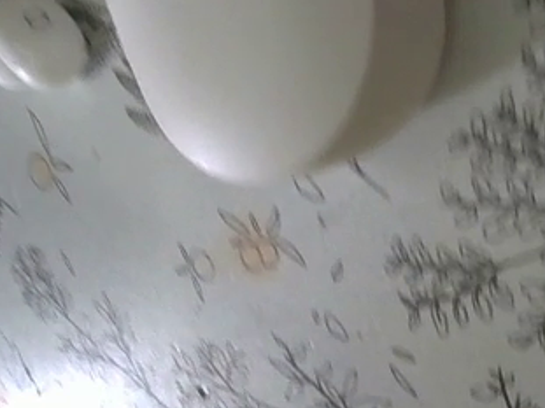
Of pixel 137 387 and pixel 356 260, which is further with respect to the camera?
pixel 137 387

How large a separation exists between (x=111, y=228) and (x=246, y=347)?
41mm

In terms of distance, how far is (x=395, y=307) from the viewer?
105 mm

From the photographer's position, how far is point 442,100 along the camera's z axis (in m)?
0.09

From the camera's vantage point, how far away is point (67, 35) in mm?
133

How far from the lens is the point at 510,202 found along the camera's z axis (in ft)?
0.29

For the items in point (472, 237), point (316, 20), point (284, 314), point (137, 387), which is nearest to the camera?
point (316, 20)

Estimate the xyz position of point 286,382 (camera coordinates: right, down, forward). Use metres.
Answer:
(0.003, 0.032, 0.123)

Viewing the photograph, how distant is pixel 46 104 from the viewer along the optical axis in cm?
15.4

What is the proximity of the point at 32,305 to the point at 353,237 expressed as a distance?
0.324ft

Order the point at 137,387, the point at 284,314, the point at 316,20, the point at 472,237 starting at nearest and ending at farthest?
the point at 316,20
the point at 472,237
the point at 284,314
the point at 137,387

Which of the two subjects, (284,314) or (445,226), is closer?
(445,226)

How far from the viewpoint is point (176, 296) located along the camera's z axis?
0.452ft

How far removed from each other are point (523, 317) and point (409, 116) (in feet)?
0.10

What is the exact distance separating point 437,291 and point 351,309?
1.6 centimetres

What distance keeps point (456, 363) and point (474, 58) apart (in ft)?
0.14

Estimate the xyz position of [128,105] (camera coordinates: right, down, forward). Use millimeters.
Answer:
(-28, -19, 136)

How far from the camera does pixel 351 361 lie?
0.11 m

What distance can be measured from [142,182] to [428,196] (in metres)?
0.06

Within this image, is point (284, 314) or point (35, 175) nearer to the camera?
point (284, 314)

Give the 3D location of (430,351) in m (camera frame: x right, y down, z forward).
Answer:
(0.024, 0.022, 0.102)

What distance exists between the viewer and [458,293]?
0.10 metres

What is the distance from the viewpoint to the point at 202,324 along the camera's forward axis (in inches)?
5.29
